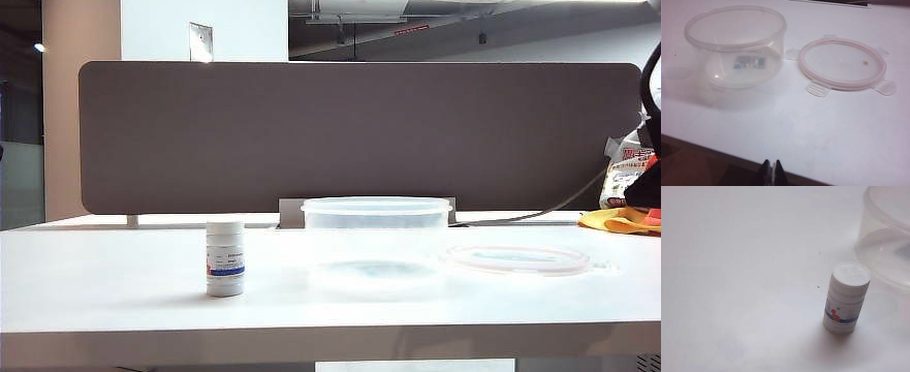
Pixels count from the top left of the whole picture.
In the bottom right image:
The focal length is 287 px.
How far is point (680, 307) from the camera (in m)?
0.293
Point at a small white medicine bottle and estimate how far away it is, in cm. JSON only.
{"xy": [846, 297], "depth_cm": 24.0}
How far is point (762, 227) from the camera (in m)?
0.404
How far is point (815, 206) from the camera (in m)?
0.455
